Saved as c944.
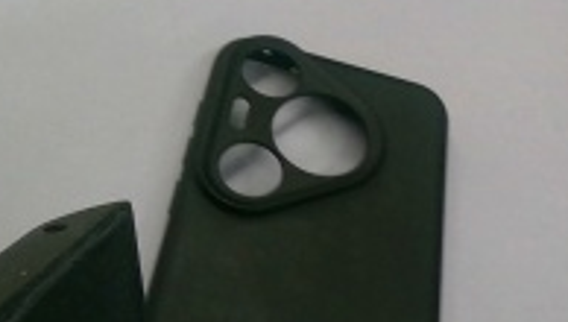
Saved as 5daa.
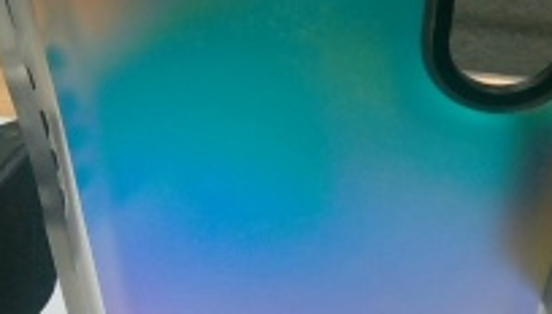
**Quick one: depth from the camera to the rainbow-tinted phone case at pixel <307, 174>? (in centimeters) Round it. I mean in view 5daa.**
8 centimetres

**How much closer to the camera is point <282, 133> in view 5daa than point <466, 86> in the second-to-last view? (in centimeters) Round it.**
16 centimetres

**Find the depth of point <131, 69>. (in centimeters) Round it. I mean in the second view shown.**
7 centimetres

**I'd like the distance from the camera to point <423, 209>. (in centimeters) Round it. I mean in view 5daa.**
8 centimetres

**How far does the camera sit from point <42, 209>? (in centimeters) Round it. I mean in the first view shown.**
18 centimetres

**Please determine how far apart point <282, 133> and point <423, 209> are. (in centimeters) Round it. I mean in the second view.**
2 centimetres

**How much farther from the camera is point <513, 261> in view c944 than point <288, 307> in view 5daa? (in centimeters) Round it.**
11 centimetres

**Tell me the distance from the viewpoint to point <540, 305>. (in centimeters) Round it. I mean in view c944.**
19 centimetres

